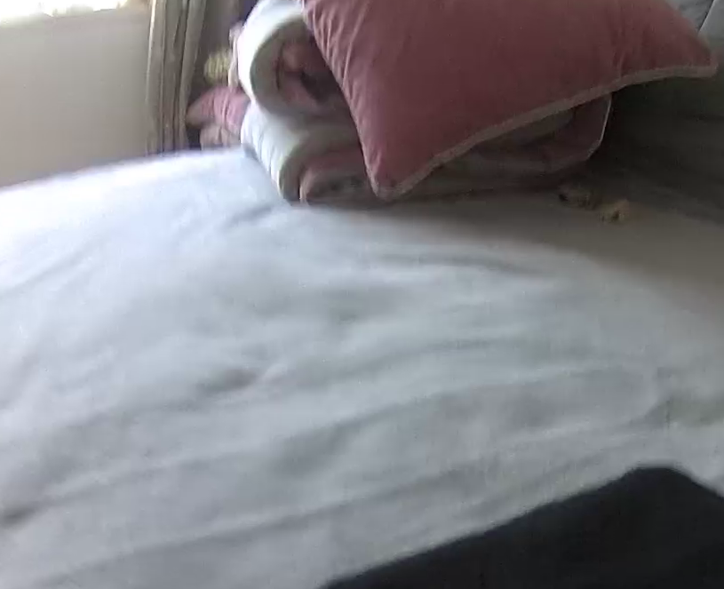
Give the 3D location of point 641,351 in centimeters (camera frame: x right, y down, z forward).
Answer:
(18.4, 3.3, 41.1)

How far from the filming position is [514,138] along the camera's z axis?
0.899 m

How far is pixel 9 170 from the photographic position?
2.071 meters

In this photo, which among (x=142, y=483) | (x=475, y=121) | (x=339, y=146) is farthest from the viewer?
(x=339, y=146)

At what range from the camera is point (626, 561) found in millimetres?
179

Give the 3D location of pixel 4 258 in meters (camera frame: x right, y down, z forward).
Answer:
(-0.410, -0.063, 0.685)

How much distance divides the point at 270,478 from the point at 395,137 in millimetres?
498

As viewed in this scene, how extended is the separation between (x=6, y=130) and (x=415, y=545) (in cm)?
230.9

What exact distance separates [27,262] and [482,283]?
1.575 ft

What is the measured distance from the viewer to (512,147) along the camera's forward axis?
0.904 meters

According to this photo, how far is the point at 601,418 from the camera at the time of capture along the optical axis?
331mm

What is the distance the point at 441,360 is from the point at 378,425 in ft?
0.269

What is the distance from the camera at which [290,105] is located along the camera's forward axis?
2.826 feet

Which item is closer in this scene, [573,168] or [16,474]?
[16,474]

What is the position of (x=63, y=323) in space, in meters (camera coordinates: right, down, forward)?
(-0.232, 0.011, 0.480)

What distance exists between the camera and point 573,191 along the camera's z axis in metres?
0.855

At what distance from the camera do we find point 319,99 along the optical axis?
84.4 cm

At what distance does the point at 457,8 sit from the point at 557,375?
46.7cm

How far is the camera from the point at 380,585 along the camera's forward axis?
0.592 feet

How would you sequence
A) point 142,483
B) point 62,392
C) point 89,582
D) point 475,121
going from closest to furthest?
1. point 89,582
2. point 142,483
3. point 62,392
4. point 475,121

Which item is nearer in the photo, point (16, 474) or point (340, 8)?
point (16, 474)

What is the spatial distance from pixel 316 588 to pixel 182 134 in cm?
213.5

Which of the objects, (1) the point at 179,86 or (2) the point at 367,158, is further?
(1) the point at 179,86
